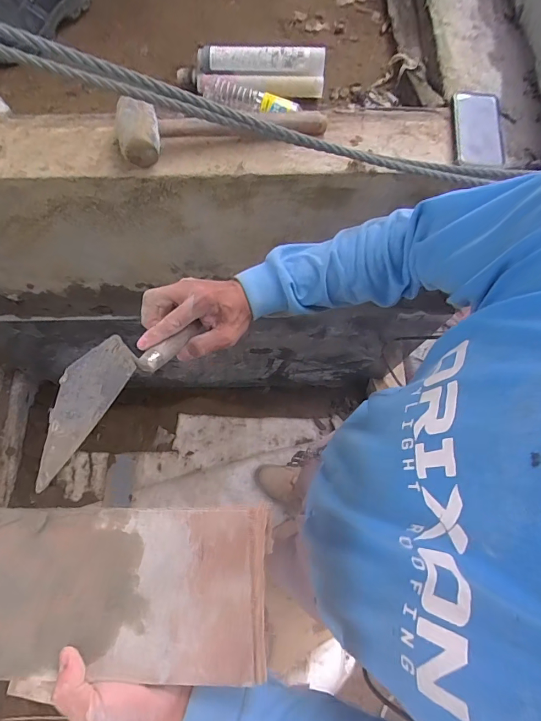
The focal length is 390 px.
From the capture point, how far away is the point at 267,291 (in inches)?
18.12

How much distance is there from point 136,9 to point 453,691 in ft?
4.45

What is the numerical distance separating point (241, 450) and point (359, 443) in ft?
3.66

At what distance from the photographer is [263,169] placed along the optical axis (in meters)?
0.69

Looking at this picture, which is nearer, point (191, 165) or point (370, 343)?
point (191, 165)

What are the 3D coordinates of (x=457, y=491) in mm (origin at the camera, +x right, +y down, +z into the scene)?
(113, 81, 241)

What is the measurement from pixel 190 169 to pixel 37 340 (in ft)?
2.35

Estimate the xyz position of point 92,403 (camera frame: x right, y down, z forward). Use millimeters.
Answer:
(-149, 37, 317)

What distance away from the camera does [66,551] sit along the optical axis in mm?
293

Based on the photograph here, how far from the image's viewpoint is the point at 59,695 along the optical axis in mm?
251

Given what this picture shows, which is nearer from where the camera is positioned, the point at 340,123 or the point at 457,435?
the point at 457,435

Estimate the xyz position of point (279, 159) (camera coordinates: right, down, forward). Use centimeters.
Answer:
(1.3, -32.6, 67.7)

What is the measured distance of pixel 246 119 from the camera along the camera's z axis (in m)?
0.39

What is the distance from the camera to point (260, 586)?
28.6 cm

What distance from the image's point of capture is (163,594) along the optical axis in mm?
285

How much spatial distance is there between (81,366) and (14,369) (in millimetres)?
1317

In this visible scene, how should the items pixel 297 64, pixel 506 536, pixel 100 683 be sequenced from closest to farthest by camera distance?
pixel 506 536 < pixel 100 683 < pixel 297 64

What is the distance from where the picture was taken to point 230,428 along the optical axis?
4.946ft

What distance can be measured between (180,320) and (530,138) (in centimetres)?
72.3

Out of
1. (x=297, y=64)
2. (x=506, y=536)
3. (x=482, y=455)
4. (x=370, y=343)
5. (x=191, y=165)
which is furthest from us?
(x=370, y=343)

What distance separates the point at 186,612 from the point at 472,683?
0.19 meters

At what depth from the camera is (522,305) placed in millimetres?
252
